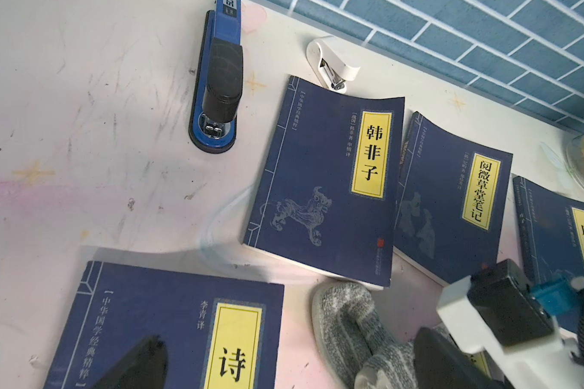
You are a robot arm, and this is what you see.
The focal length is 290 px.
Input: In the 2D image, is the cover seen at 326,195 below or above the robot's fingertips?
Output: above
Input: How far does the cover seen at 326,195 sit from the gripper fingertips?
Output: 18.1 cm
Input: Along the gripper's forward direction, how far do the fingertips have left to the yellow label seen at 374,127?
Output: 22.7 cm
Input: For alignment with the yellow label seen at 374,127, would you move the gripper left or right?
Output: right
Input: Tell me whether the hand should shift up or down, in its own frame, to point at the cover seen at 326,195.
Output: down
